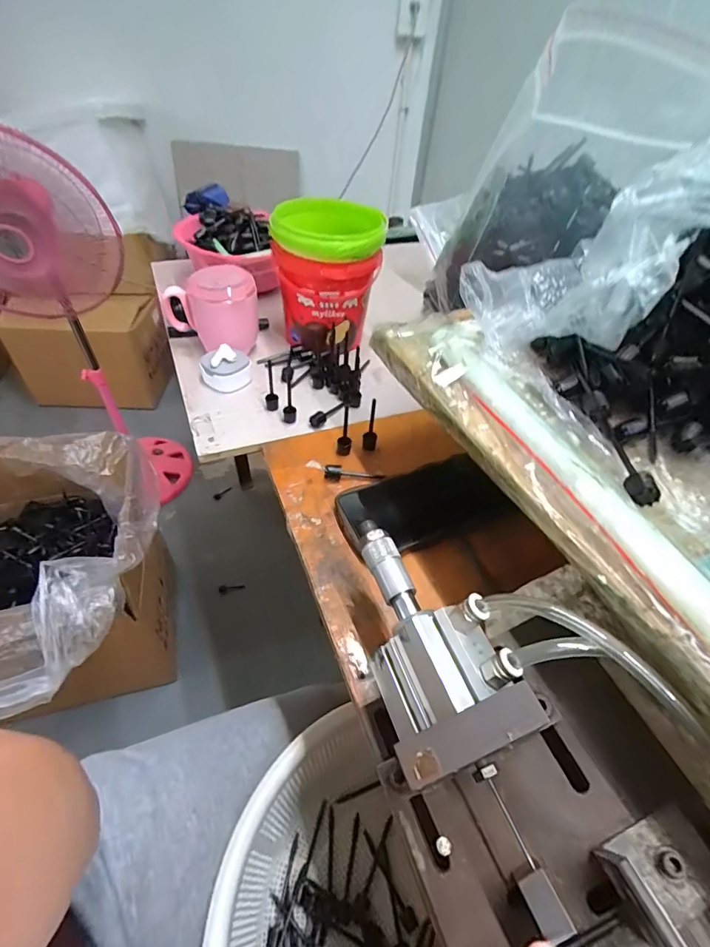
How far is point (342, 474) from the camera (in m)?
0.418
